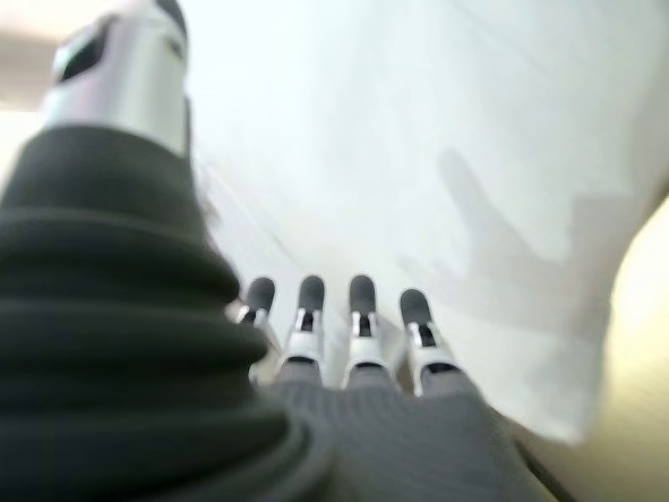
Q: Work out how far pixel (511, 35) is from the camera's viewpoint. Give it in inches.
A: 8.9 inches
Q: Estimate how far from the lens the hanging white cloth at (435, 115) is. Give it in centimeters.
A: 26.6 centimeters
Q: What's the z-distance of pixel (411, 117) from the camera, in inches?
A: 10.9 inches
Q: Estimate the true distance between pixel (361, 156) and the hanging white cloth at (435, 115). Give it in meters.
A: 0.074 meters
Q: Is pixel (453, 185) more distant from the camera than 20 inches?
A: no
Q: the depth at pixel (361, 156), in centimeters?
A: 31.7 centimeters
